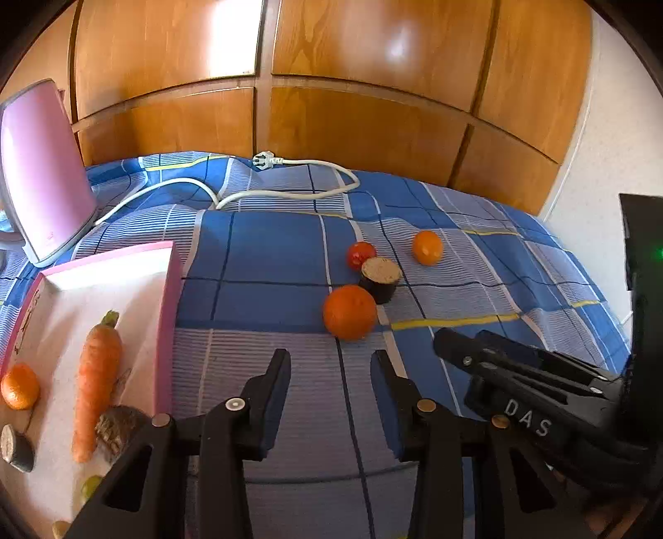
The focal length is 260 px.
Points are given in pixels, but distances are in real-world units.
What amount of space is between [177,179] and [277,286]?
0.882 feet

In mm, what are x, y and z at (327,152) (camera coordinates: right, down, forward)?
(-2, -231, 387)

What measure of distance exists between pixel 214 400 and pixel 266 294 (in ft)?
0.311

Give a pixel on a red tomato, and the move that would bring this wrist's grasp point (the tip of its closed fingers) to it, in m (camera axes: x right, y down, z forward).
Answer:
(360, 254), offset (0.028, -0.065, 0.093)

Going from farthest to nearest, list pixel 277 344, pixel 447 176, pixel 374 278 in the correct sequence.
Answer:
1. pixel 447 176
2. pixel 374 278
3. pixel 277 344

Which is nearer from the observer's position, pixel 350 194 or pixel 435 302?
pixel 435 302

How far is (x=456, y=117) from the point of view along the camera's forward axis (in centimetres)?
34.9

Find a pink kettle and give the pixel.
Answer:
(42, 174)

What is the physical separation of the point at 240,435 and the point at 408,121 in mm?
474

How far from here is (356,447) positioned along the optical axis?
12.6cm

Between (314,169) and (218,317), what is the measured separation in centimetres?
26.3

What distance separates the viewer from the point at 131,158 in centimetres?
29.1

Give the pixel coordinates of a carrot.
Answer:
(95, 381)

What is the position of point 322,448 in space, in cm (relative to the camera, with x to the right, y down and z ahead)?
(-0.4, 9.0, 12.4)

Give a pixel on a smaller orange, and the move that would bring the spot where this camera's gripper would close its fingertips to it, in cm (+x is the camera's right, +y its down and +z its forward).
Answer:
[427, 247], offset (10.1, -7.7, 11.4)

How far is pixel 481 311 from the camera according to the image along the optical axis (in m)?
0.220

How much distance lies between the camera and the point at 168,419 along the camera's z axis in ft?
0.207

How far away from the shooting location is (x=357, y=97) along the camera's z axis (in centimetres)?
32.0

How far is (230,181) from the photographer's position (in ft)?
1.052

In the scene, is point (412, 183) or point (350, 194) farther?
point (412, 183)

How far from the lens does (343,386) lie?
155 mm

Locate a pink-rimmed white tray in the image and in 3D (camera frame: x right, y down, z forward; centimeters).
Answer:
[165,299], at (-10.8, 0.7, 14.3)
